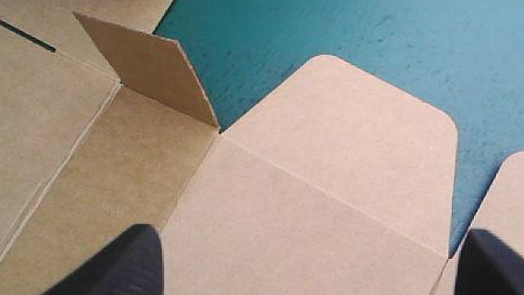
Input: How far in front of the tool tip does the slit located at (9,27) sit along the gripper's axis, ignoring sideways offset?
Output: 36.7 cm
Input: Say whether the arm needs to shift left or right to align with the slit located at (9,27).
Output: Left
